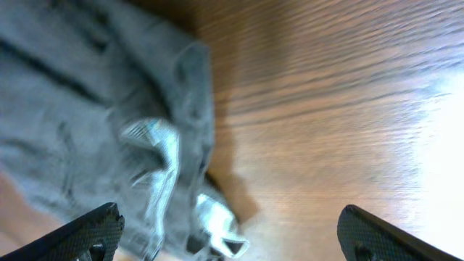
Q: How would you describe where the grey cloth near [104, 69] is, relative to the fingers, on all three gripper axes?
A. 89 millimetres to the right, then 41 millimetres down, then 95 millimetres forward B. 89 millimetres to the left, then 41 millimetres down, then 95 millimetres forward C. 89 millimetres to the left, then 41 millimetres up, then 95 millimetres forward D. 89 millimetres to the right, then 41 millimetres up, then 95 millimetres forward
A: C
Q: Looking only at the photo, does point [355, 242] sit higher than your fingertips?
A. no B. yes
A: A
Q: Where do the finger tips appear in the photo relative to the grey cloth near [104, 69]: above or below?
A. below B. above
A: A
